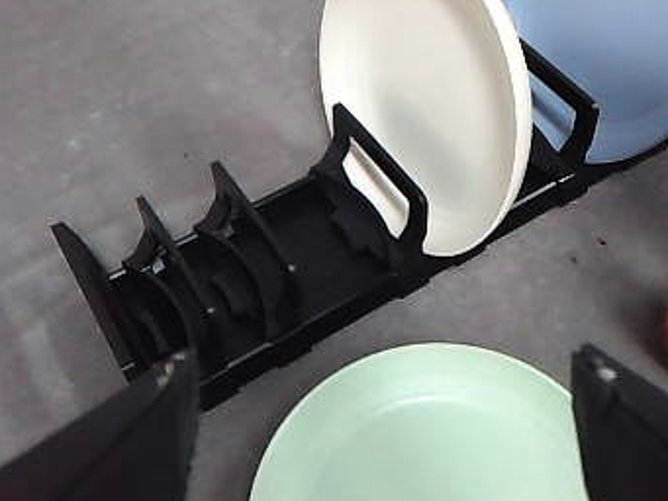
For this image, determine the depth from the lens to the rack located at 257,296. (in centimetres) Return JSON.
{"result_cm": 56.1}
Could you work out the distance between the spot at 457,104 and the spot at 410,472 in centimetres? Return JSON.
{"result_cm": 21.6}
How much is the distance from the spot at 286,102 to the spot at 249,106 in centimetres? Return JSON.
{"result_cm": 2.9}
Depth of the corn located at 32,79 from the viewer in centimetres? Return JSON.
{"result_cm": null}
